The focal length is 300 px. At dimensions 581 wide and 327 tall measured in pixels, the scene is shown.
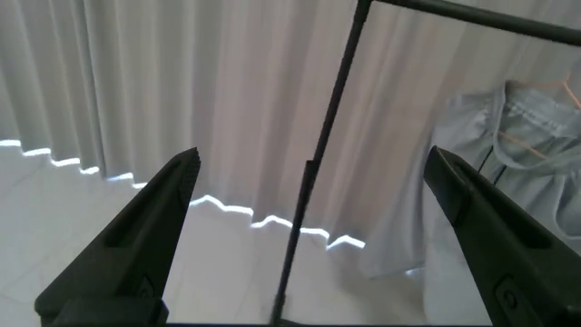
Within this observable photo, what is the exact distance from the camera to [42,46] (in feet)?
4.616

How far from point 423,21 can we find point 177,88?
3.547 feet

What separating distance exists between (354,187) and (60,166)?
162.0cm

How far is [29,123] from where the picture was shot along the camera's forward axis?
1636 mm

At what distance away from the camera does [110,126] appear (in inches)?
60.17

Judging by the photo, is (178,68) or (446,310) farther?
(178,68)

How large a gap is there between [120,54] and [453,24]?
1.395 metres

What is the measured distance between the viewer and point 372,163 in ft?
4.603

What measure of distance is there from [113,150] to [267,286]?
1103 mm

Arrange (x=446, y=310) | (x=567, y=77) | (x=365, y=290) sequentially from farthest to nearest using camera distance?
1. (x=365, y=290)
2. (x=567, y=77)
3. (x=446, y=310)

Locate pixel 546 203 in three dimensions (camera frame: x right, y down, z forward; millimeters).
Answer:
(472, 72, 533)

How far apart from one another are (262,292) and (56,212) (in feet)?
3.387

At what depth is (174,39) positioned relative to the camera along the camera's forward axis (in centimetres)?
127.0

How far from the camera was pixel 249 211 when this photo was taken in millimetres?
1642

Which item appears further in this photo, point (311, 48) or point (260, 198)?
point (260, 198)

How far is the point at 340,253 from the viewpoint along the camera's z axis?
152.0 cm

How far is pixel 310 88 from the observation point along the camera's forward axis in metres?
1.311

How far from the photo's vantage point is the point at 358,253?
5.046 feet

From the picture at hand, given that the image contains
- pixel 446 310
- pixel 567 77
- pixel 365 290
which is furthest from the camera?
pixel 365 290

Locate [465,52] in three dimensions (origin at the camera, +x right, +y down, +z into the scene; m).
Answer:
(0.656, -0.417, 1.080)

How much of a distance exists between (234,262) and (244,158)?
0.512 meters

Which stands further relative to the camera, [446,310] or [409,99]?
[409,99]

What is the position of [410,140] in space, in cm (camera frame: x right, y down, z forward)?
(54.0, -10.7, 129.5)
